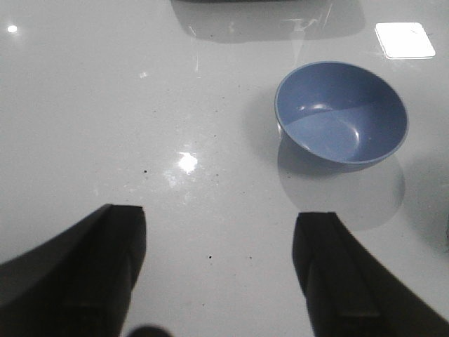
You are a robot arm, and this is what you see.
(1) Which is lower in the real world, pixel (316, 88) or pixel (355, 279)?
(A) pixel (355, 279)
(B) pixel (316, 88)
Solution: (B) pixel (316, 88)
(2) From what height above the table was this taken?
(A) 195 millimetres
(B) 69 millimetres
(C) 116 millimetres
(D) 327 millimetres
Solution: (D) 327 millimetres
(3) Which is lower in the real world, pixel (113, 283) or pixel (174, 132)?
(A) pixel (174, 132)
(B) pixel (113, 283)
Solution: (A) pixel (174, 132)
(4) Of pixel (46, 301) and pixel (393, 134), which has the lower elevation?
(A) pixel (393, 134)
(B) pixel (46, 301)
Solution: (A) pixel (393, 134)
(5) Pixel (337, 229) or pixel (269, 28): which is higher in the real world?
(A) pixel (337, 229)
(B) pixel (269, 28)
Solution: (A) pixel (337, 229)
